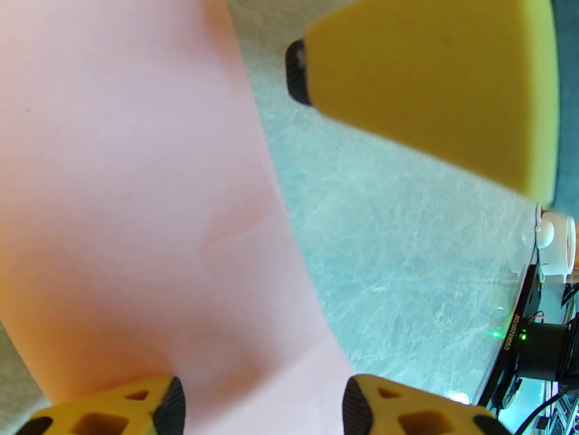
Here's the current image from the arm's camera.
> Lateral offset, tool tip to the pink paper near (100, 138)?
1.5 inches left
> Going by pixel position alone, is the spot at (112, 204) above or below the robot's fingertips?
above
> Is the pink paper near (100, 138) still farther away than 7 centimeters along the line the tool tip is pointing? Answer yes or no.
no
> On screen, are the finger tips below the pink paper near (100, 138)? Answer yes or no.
yes
